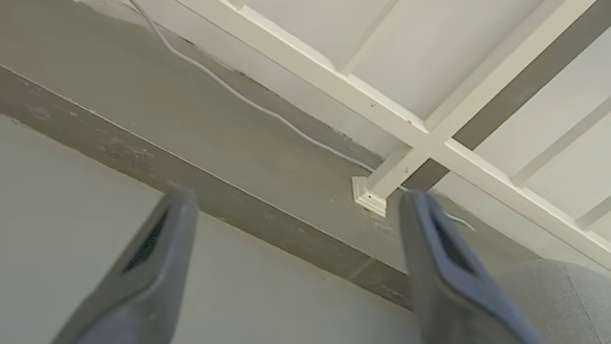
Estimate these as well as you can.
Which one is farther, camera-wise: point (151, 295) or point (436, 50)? point (436, 50)
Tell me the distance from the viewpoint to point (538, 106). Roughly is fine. 1.13 meters
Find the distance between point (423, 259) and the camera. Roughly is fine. 0.09 meters
